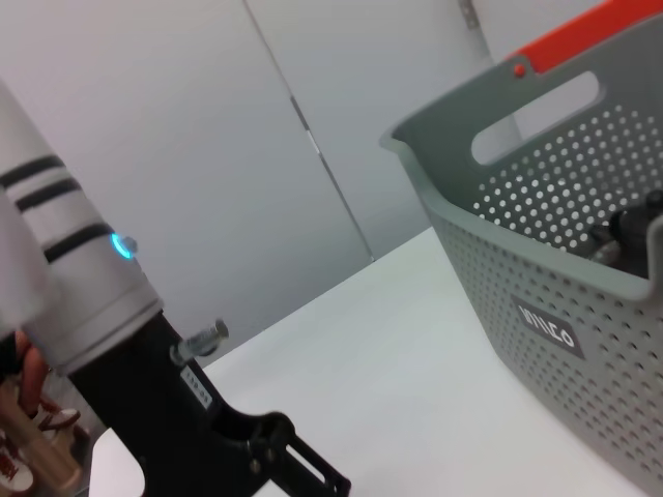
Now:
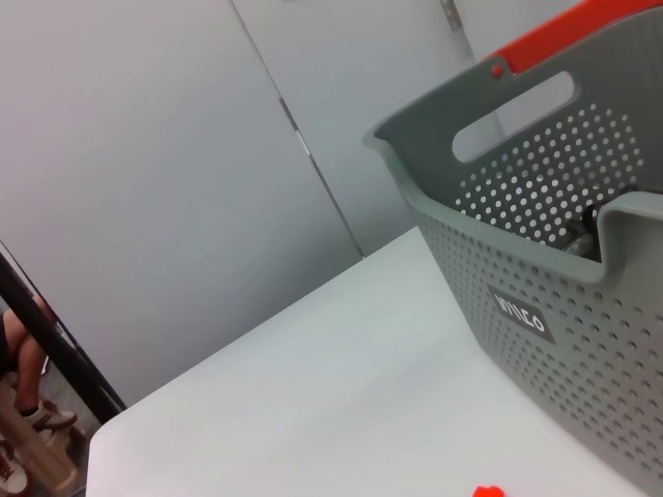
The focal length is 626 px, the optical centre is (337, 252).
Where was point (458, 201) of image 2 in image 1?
[476, 205]
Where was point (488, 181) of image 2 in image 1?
[508, 185]
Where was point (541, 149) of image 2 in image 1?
[563, 152]
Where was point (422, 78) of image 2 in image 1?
[436, 77]
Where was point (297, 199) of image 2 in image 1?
[308, 200]
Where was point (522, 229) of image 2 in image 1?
[542, 234]
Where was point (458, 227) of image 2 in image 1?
[480, 234]
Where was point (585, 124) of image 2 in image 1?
[610, 126]
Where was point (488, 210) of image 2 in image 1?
[507, 215]
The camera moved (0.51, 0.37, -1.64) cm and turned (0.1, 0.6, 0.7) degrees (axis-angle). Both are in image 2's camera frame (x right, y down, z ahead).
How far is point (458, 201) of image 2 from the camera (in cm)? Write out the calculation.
Match in image 1: (476, 205)
Lens distortion: small
Without the rotation = (476, 205) rotated by (-0.1, -0.6, -0.7) degrees = (469, 205)
Disparity in x = 469 - 458 = 11 px
Pixels from centre = 469 - 337 = 132 px
Depth = (focal length * move right - pixels from centre * move ahead) / disparity = (626 * 0.51 - 132 * (-1.64)) / 11 = (319.26 - (-216.48)) / 11 = 535.74 / 11 = 48.7 cm
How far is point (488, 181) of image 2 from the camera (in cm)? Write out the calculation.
Match in image 1: (508, 185)
Lens distortion: small
Without the rotation = (508, 185) rotated by (-0.1, -0.6, -0.7) degrees = (500, 184)
Disparity in x = 500 - 488 = 12 px
Pixels from centre = 500 - 337 = 163 px
Depth = (focal length * move right - pixels from centre * move ahead) / disparity = (626 * 0.51 - 163 * (-1.64)) / 12 = (319.26 - (-267.32)) / 12 = 586.58 / 12 = 48.9 cm
